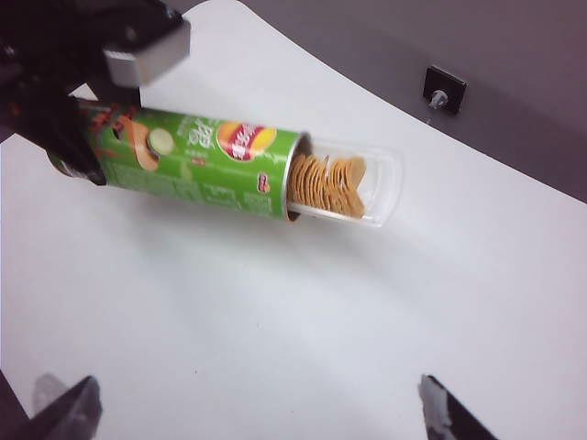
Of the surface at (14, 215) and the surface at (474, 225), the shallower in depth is the surface at (474, 225).
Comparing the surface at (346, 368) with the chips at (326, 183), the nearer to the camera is the chips at (326, 183).
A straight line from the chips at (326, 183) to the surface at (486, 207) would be 200 mm long.
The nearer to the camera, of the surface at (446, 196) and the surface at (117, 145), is the surface at (117, 145).
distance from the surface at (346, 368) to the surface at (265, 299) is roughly 89 mm
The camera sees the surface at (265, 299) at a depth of 365 mm.
